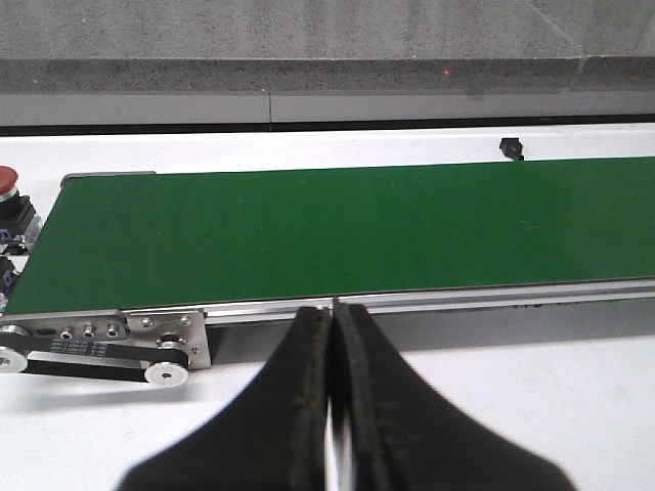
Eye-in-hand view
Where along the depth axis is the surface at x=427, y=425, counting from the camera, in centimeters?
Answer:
approx. 6.9 cm
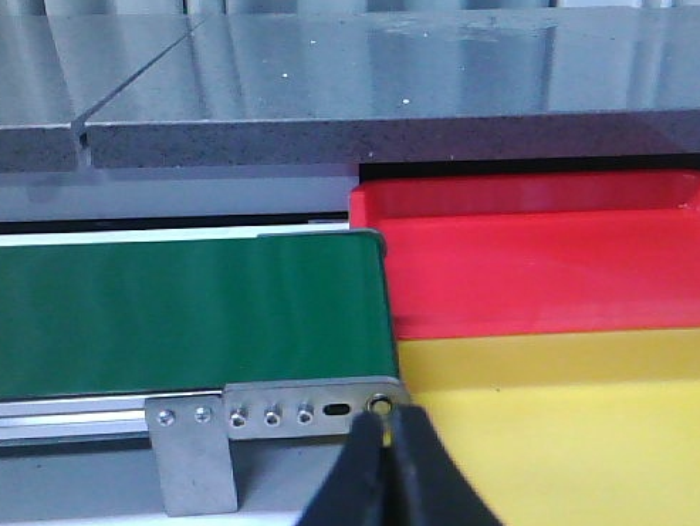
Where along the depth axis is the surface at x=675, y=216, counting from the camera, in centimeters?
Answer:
approx. 59.8 cm
